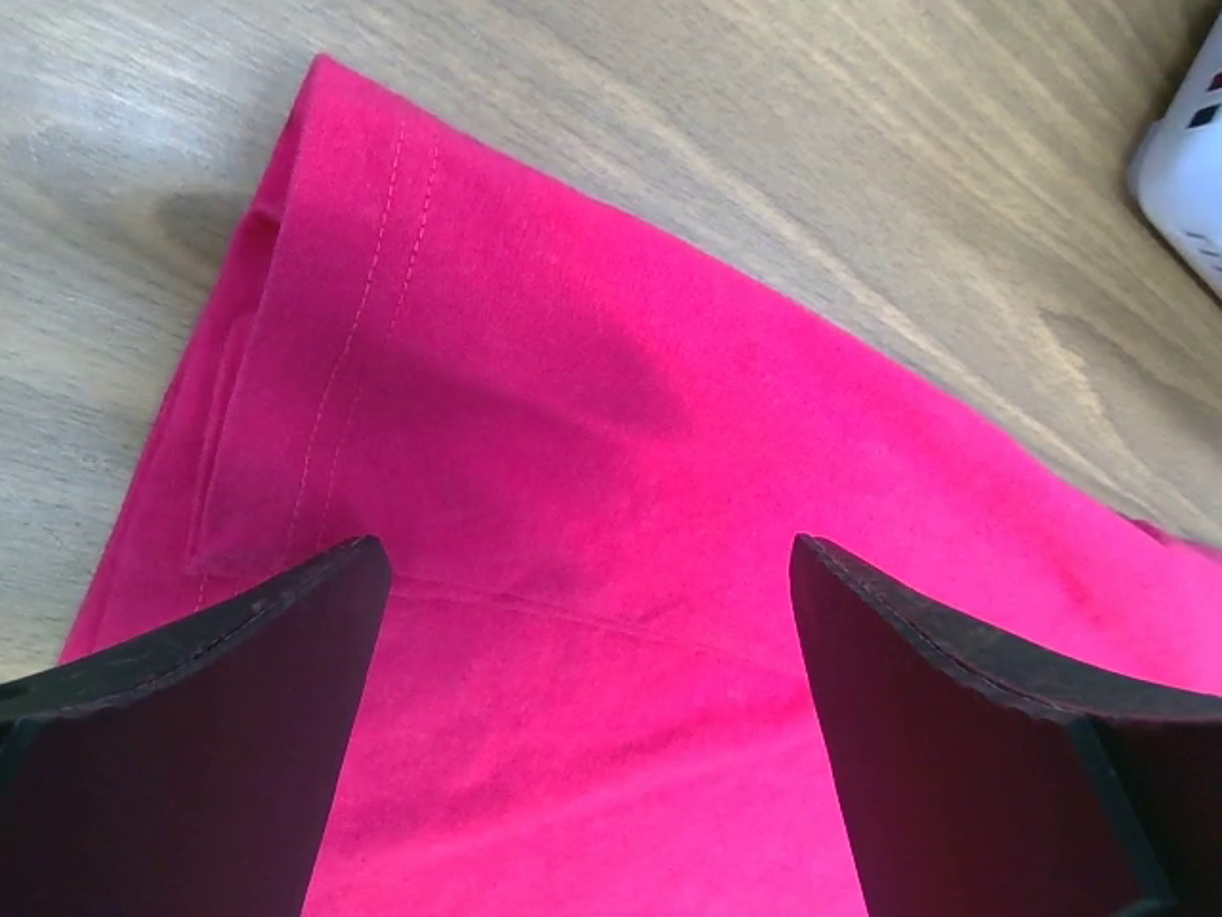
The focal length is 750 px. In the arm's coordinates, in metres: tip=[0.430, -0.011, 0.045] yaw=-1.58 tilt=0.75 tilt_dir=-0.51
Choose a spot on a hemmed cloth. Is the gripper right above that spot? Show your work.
Hemmed cloth: pixel (575, 480)
Spot straight below the gripper: (549, 518)
Error right in the image ≈ 0.006 m
Error up in the image ≈ 0.008 m
Image right, in the arm's axes = (cos(yaw), sin(yaw)) = (cos(-1.58), sin(-1.58)) = (-0.009, -1.000)
Image up, in the arm's axes = (-sin(yaw), cos(yaw)) = (1.000, -0.009)
Move = error right × image right + error up × image up = 0.006 × (-0.009, -1.000) + 0.008 × (1.000, -0.009) = (0.008, -0.006) m
Goal = tip + move = (0.430, -0.011) + (0.008, -0.006) = (0.438, -0.017) m
Length of the move = √(0.008² + (-0.006)²) = 0.010 m
Lined up (within 0.02 m)? 0.010 < 0.02, so yes
